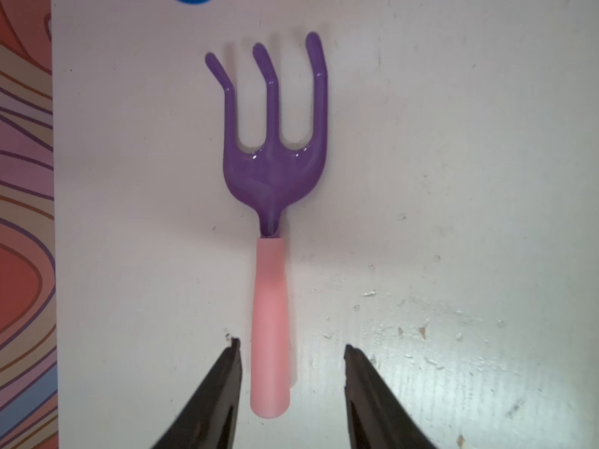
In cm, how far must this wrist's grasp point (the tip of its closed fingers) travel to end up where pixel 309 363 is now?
8.2

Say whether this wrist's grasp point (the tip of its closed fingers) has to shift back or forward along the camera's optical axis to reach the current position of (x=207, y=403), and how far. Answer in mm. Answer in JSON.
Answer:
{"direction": "back", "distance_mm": 30}

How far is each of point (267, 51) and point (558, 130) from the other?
0.167 m

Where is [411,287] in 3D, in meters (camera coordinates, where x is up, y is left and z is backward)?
(-0.035, -0.066, -0.152)

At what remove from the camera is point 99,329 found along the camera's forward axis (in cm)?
20.9

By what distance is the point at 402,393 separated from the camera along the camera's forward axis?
6.13 inches

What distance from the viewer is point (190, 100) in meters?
0.179

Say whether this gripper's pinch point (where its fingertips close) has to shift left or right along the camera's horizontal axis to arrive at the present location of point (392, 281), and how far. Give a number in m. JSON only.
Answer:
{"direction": "right", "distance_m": 0.059}

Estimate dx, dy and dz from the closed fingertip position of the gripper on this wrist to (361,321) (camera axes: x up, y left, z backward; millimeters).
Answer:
(-7, -42, -63)

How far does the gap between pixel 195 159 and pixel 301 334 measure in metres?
0.138

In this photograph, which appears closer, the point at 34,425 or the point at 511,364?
the point at 511,364

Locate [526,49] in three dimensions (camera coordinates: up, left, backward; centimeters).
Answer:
(8.5, -11.7, -13.3)

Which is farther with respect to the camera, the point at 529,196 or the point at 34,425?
the point at 34,425

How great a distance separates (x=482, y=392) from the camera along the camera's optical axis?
0.146 m

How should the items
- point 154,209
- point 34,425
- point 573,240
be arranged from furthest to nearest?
point 34,425, point 154,209, point 573,240

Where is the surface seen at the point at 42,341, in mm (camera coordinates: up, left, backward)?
(-120, 283, -265)

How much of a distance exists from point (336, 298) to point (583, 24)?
182mm

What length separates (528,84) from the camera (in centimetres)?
13.4

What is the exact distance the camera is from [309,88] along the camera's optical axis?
15.9 centimetres

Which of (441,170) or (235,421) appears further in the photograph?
(441,170)

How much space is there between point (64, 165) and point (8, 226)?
0.301 ft

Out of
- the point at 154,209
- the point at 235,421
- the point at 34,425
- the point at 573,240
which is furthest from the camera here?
the point at 34,425

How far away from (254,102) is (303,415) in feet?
0.658

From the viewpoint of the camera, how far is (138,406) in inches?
8.00

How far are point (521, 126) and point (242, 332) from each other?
0.202 metres

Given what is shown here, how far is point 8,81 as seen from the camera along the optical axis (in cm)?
22.3

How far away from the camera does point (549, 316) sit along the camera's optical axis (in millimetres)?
137
